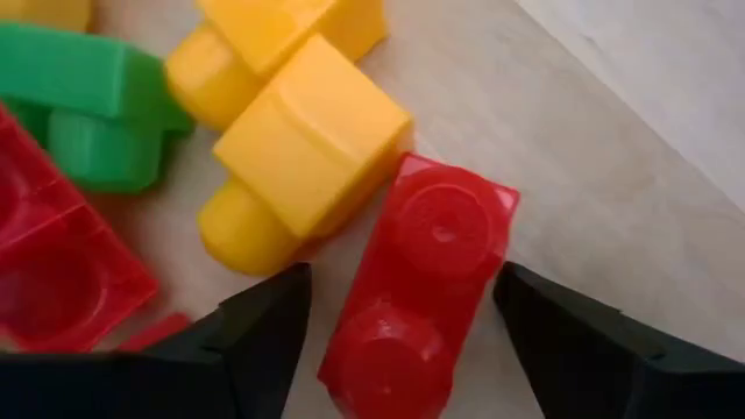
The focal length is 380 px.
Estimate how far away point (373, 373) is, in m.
0.07
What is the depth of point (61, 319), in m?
0.09
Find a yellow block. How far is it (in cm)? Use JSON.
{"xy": [310, 157], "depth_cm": 8.0}
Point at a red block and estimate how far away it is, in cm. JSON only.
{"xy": [384, 348], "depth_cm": 7.1}
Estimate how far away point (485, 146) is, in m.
0.11
